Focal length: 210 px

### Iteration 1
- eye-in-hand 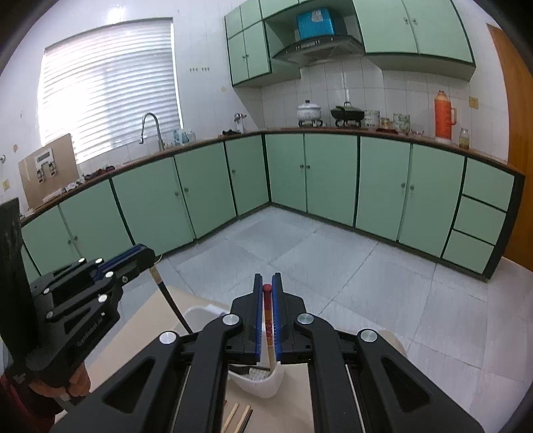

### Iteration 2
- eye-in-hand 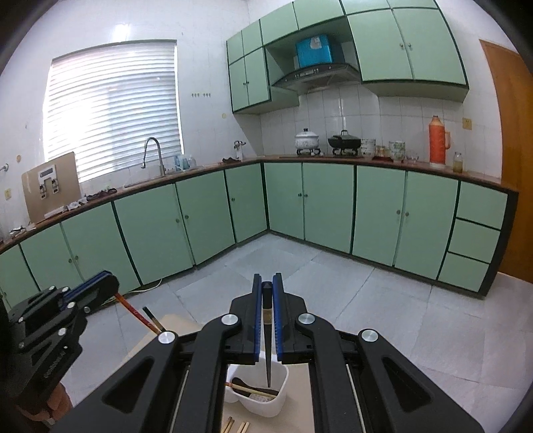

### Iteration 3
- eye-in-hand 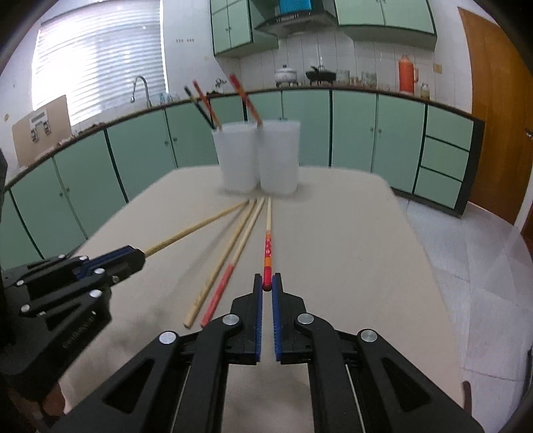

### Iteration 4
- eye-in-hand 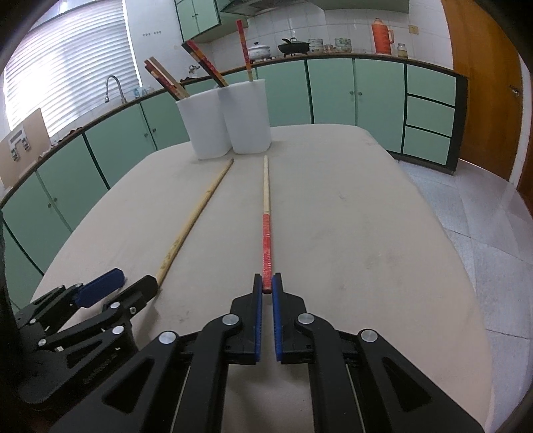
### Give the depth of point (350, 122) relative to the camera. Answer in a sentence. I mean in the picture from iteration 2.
It's 1616 millimeters away.

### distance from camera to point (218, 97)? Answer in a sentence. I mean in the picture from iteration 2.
I'd estimate 1911 millimeters.

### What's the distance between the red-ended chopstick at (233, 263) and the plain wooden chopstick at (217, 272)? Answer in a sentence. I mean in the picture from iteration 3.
That's roughly 21 millimeters.

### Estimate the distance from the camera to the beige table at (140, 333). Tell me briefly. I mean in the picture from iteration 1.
Looks like 343 millimeters.

